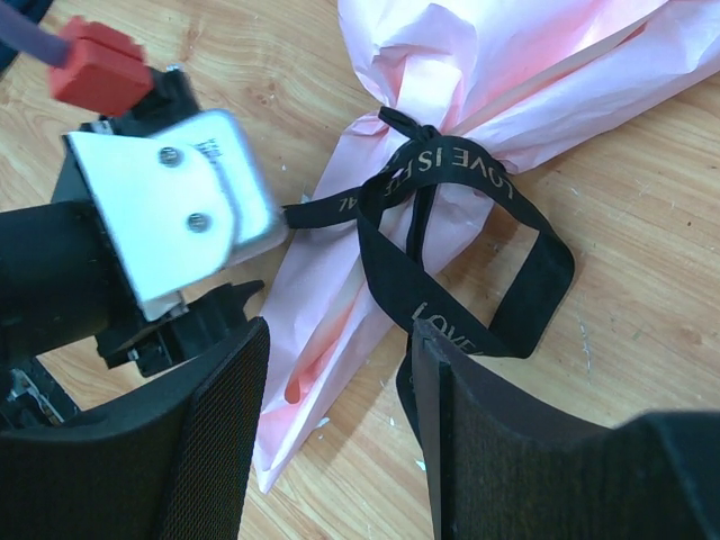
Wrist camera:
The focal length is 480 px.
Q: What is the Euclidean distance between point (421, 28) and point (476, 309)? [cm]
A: 13.5 centimeters
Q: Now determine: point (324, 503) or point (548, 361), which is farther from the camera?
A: point (324, 503)
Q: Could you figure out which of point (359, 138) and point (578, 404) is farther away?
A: point (359, 138)
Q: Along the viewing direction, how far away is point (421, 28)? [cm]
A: 20.3 centimeters
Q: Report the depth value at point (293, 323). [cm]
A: 25.8 centimeters
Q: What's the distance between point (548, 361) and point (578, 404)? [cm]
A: 2.3 centimeters
